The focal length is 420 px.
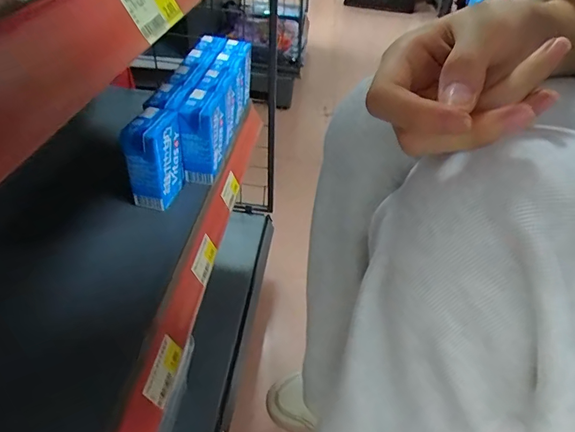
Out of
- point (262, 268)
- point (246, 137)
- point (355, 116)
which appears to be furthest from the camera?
point (262, 268)

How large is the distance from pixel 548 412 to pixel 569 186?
0.10 meters

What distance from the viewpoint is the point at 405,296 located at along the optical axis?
0.748 feet

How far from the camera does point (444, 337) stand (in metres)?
0.22

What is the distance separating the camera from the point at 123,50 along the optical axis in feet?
0.84

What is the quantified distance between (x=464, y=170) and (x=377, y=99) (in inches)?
2.12

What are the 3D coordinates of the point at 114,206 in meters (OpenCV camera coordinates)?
(-0.212, -0.012, 0.519)

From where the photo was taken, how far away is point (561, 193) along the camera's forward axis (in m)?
0.18

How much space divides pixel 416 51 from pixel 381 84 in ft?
0.10

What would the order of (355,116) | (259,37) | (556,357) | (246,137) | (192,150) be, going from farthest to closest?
1. (259,37)
2. (246,137)
3. (192,150)
4. (355,116)
5. (556,357)

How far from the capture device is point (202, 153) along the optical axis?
0.54 m

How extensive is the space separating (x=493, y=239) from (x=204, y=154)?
41.7 centimetres

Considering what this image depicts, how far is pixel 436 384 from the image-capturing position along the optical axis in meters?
0.24

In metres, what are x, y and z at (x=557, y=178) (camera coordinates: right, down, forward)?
(0.119, -0.016, 0.186)

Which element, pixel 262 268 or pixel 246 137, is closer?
pixel 246 137

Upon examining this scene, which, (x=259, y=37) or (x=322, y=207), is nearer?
(x=322, y=207)

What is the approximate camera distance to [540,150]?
193mm

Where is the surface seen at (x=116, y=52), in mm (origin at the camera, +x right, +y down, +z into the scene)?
(-102, -97, 251)

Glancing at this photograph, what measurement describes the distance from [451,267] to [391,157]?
0.10 metres

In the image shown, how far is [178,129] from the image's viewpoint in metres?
0.52

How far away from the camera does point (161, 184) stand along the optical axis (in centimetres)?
50.8

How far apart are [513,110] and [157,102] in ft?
1.45
